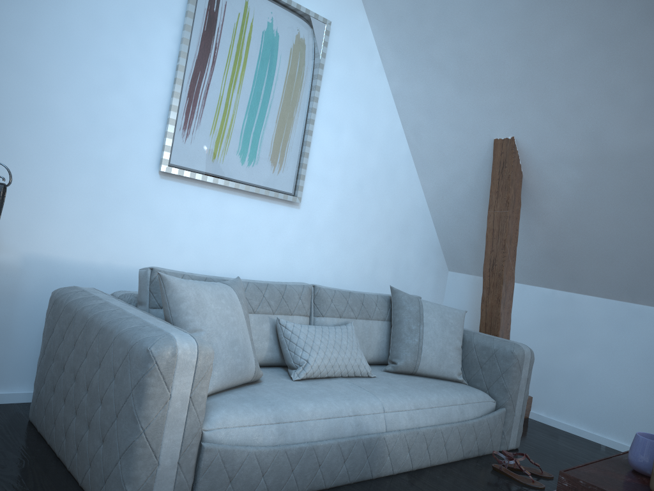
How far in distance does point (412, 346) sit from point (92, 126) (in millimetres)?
2039

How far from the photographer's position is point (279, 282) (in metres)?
2.93

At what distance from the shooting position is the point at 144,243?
303 centimetres

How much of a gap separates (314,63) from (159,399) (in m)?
2.49

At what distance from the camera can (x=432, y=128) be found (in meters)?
4.05

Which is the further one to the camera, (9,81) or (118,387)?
(9,81)

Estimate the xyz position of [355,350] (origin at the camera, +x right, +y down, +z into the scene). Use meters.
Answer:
(0.15, 0.54, 2.91)

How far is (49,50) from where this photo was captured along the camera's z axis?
262 centimetres

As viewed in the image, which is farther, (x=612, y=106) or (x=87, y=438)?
(x=612, y=106)

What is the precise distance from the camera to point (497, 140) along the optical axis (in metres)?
3.72

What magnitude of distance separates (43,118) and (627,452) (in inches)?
108

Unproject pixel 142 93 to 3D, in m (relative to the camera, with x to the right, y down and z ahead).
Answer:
(-0.95, -0.78, 2.93)

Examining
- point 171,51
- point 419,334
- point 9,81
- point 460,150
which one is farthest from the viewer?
point 460,150

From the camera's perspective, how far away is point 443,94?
382cm

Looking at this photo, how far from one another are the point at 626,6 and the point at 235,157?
7.10 ft

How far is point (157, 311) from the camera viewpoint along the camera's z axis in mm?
2425

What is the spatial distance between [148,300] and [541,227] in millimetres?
2683

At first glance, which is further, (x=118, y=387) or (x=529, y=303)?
(x=529, y=303)

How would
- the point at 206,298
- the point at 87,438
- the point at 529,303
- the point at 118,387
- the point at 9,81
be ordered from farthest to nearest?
the point at 529,303 > the point at 9,81 > the point at 206,298 > the point at 87,438 > the point at 118,387

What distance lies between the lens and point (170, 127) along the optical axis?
119 inches

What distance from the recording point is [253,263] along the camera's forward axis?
3500mm

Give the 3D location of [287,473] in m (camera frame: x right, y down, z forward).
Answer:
(-0.15, 0.86, 2.14)

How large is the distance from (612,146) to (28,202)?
3.08 meters
